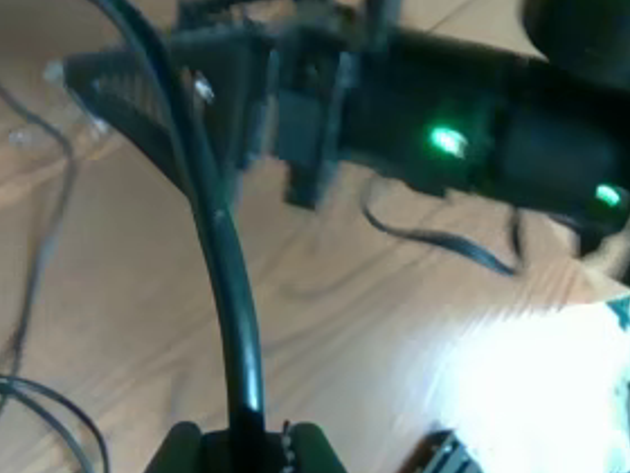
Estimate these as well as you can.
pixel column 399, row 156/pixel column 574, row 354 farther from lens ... pixel column 574, row 354
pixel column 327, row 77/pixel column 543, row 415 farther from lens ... pixel column 543, row 415
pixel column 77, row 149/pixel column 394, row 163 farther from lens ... pixel column 77, row 149
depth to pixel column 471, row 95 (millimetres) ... 261
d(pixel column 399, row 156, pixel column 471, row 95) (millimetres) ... 33
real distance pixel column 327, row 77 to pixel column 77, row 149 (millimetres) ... 392
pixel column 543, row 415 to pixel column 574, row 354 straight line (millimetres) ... 106
